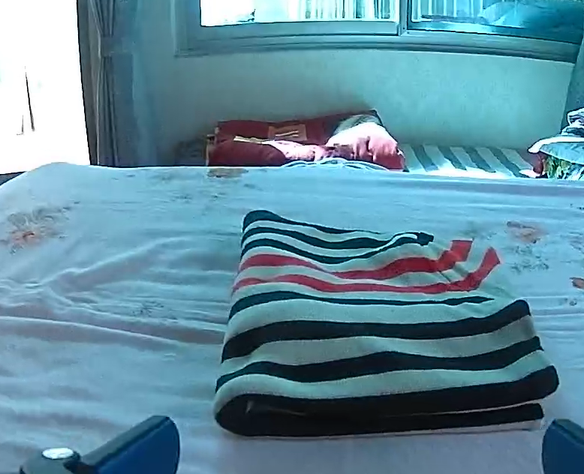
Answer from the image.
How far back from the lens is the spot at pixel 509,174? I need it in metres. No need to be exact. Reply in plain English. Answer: The spot at pixel 509,174 sits about 1.8 meters away.
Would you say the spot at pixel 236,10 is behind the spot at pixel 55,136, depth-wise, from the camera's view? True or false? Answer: False.
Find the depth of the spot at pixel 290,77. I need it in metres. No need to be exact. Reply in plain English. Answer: I'd estimate 2.1 meters.
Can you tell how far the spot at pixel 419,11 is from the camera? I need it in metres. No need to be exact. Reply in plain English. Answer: It's roughly 2.1 meters from the lens.
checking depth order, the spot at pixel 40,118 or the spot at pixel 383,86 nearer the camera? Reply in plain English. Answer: The spot at pixel 383,86, by the look of it.
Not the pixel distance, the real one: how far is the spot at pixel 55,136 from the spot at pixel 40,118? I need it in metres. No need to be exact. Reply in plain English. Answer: About 0.4 meters, straight-line.
